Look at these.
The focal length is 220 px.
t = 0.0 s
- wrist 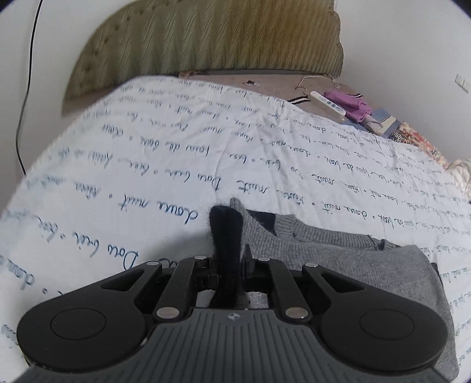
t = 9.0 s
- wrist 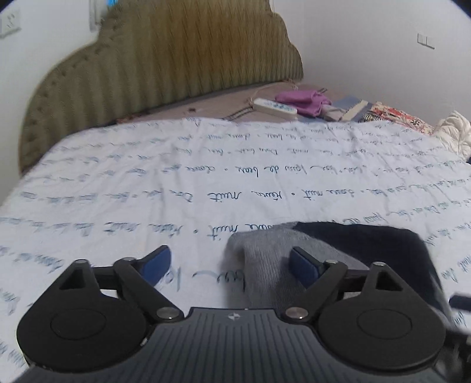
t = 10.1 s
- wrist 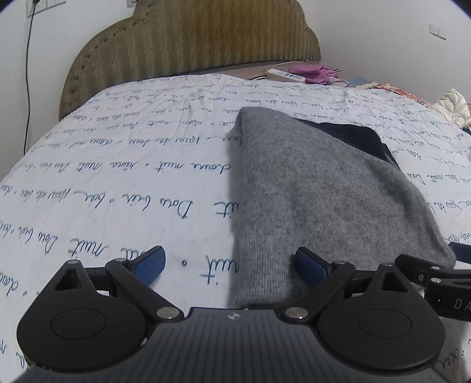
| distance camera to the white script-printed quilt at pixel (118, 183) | 24 centimeters. |
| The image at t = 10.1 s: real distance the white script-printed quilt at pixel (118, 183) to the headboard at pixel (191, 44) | 96 centimeters. |
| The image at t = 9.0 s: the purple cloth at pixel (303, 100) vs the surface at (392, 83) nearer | The purple cloth at pixel (303, 100). |
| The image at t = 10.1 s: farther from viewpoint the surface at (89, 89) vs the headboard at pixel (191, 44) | The headboard at pixel (191, 44). |
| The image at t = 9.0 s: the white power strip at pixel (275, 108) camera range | 76 centimeters. |
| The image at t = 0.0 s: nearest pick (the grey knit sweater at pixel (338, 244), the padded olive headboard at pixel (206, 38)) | The grey knit sweater. |
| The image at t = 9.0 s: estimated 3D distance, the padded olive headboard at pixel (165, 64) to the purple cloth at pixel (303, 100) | 60 centimeters. |
